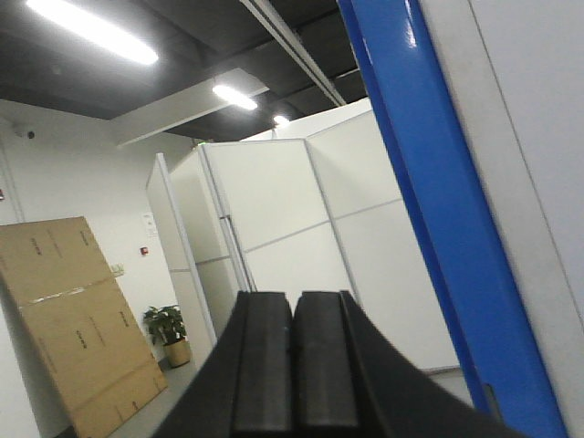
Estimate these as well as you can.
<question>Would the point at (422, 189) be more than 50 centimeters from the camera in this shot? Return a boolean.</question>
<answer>False</answer>
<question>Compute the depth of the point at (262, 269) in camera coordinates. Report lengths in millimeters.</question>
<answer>Looking through the camera, the point at (262, 269) is about 2182 millimeters away.</answer>
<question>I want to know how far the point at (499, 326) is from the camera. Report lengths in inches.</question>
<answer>The depth of the point at (499, 326) is 13.5 inches.</answer>
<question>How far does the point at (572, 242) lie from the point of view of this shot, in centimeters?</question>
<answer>The point at (572, 242) sits 31.9 centimeters from the camera.</answer>
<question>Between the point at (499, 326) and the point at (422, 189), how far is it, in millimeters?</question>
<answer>A straight line from the point at (422, 189) to the point at (499, 326) would be 119 millimeters long.</answer>
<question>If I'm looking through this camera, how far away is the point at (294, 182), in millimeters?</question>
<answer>From the lens, the point at (294, 182) is about 2598 millimeters away.</answer>
